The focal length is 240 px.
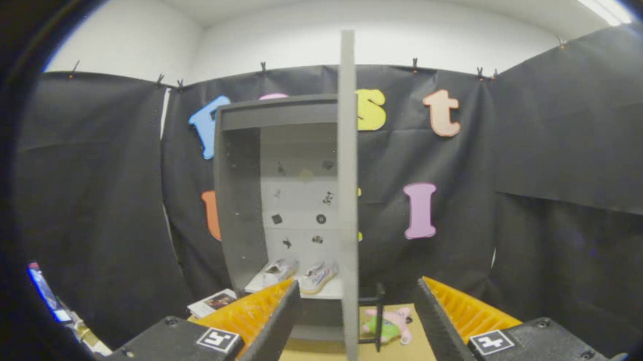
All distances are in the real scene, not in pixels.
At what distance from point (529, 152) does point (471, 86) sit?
569 mm

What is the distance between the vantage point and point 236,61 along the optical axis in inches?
48.88

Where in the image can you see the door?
(348, 217)

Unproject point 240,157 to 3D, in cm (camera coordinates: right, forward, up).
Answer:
(-25.8, 72.5, 8.4)

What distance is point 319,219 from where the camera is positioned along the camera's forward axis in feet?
2.818

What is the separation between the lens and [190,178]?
1193 mm

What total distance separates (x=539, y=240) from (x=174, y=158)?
6.236ft

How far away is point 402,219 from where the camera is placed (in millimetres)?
1123

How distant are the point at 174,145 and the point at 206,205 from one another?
438 millimetres

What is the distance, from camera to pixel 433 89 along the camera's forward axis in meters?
1.098

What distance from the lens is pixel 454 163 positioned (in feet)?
3.533

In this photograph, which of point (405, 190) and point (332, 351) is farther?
point (405, 190)

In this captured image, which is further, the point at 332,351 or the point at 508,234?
the point at 508,234

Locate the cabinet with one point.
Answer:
(241, 203)

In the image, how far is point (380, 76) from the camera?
3.722 feet

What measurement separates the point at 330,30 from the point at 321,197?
1.174 m

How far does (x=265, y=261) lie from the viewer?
2.795 ft

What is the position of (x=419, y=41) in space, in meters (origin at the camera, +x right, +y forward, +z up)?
(0.537, 1.112, 0.978)

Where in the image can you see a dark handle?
(379, 315)
